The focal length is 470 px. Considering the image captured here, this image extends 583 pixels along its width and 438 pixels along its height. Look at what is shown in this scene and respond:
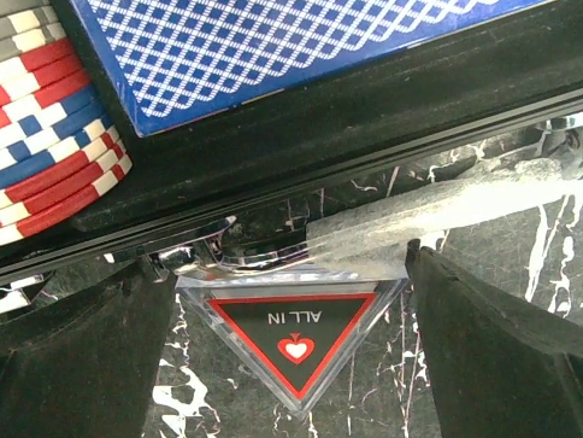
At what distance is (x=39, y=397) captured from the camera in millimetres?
73

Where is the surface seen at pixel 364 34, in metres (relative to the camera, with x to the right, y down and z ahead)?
(0.014, -0.035, 0.087)

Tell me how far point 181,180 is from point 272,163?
0.063 feet

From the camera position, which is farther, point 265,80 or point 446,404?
point 446,404

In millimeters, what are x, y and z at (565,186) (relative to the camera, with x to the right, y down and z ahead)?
(72, -9, 123)

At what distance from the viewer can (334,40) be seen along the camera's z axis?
88mm

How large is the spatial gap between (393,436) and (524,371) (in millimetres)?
133

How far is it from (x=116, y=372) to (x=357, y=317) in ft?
0.257

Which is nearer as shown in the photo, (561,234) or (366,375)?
(561,234)

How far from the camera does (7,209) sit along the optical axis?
0.091m

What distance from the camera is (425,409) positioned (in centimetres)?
18.6

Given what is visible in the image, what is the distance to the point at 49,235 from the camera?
0.109 metres

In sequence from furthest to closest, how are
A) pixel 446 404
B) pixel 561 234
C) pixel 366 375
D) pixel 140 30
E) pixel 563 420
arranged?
pixel 366 375 → pixel 561 234 → pixel 446 404 → pixel 140 30 → pixel 563 420

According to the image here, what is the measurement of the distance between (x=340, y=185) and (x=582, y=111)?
0.066m

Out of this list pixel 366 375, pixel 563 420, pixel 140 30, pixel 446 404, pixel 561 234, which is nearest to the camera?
pixel 563 420

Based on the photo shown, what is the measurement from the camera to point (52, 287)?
16.0cm

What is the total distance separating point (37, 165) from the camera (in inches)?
3.55

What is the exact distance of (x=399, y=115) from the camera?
8.6 centimetres

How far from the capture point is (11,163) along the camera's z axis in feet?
0.289

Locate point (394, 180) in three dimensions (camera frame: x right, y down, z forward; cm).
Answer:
(3.0, -1.1, 13.9)

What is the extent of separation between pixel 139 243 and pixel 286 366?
3.05 inches

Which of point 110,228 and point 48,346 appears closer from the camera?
point 48,346

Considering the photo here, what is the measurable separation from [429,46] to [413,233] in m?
0.056
